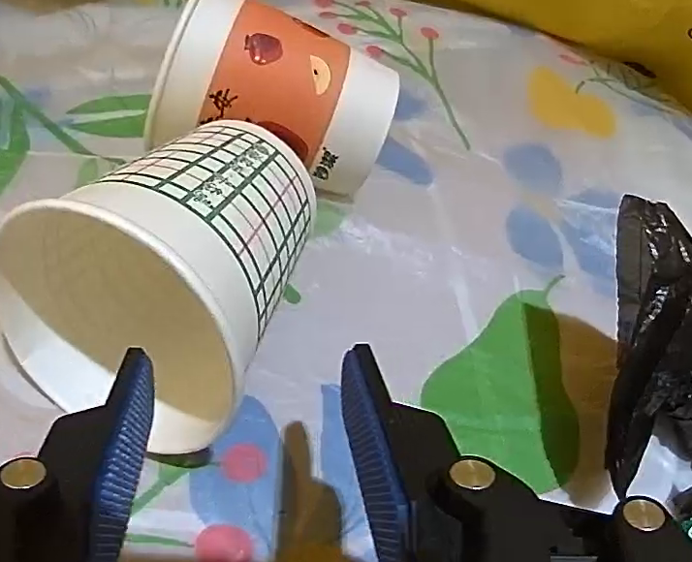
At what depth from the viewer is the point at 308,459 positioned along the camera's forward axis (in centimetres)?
15.6

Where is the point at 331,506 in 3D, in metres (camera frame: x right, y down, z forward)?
(-0.002, 0.060, 0.149)

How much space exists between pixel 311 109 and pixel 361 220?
5.2 centimetres

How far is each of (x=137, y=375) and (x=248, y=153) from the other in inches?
2.83

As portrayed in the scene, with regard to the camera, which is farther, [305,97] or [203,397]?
[305,97]

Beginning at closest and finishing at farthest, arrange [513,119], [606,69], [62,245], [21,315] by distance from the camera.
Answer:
[62,245] < [21,315] < [513,119] < [606,69]

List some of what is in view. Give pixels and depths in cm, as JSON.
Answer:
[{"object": "checked cup", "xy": [159, 272], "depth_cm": 10.4}]

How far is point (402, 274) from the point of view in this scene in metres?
0.21

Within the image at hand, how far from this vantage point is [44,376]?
5.54 inches

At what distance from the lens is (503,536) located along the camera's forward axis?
0.07m

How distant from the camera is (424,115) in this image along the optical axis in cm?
28.7

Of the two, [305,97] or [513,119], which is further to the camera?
[513,119]

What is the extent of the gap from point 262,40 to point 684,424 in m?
0.20

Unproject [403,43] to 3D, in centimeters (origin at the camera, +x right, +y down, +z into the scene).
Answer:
(3.5, -13.2, 31.2)

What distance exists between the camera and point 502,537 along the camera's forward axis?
2.79 inches

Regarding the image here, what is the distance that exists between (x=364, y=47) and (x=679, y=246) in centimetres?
20.9

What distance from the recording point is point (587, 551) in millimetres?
76

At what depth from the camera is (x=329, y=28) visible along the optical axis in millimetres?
306
